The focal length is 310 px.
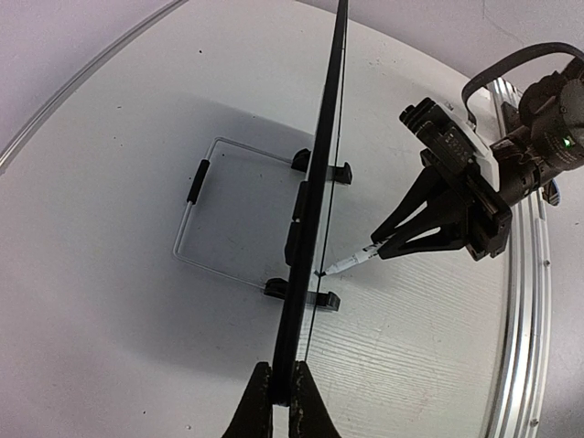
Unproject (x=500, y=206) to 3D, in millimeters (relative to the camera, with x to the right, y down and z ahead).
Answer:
(152, -9, 193)

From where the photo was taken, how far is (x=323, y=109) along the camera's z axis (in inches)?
4.57

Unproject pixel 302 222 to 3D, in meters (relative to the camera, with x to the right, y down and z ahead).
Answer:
(0.003, 0.001, 0.092)

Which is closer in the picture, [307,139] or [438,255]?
[438,255]

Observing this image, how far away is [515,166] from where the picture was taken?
211mm

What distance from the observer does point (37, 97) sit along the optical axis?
34.7 cm

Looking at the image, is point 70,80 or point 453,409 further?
point 70,80

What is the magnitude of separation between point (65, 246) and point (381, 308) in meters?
0.35

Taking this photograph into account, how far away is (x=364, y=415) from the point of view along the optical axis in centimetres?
26.3

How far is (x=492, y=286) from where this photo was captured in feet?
1.17

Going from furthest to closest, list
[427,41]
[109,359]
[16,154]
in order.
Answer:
1. [427,41]
2. [16,154]
3. [109,359]

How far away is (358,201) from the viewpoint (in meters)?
0.37

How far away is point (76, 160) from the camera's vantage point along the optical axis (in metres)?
0.32

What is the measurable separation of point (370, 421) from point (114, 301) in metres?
0.28

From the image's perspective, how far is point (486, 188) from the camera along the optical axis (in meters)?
0.20

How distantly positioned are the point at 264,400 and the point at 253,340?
0.22 metres

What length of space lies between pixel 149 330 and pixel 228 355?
79 millimetres

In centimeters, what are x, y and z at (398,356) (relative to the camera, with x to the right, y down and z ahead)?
(11.4, 14.6, 29.7)

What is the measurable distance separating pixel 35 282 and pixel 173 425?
0.21 metres

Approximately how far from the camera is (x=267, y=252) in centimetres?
32.2

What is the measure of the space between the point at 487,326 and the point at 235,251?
1.070 ft

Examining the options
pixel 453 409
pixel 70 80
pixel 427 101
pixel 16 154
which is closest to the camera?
pixel 427 101

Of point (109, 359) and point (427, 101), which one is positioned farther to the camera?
point (109, 359)
